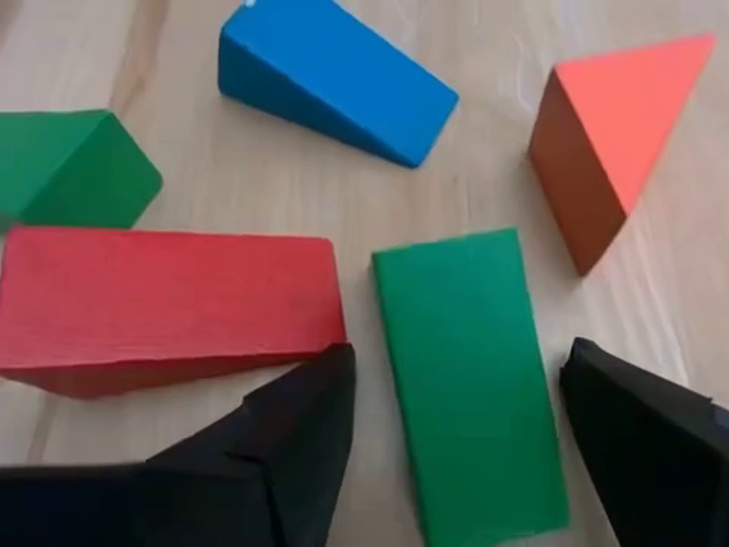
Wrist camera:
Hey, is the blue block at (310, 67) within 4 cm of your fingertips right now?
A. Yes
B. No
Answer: B
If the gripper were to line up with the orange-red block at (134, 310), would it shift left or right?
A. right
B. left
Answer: B
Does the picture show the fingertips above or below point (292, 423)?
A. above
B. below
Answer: A
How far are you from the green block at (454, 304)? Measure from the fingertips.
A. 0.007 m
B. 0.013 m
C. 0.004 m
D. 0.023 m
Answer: D
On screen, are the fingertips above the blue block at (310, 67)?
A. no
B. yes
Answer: A
